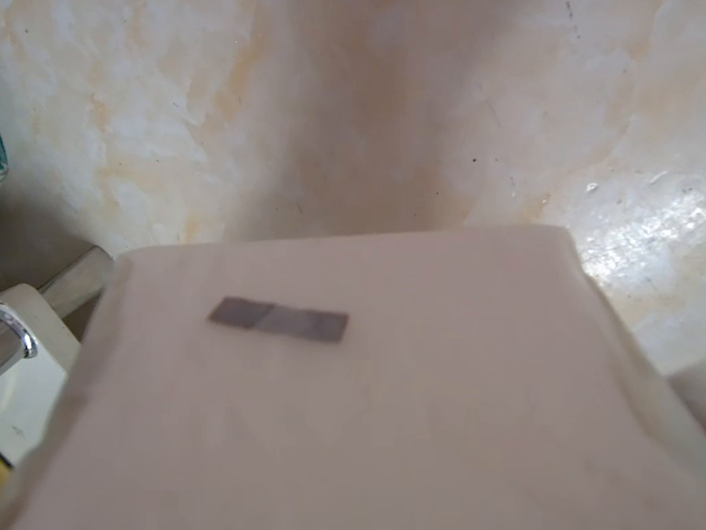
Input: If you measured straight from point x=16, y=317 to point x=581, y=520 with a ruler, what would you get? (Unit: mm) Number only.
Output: 282
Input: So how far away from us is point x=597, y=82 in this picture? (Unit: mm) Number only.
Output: 147
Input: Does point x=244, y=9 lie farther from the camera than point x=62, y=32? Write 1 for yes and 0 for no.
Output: 0
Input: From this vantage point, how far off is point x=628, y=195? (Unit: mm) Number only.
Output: 161
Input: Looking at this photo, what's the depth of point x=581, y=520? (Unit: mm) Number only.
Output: 76
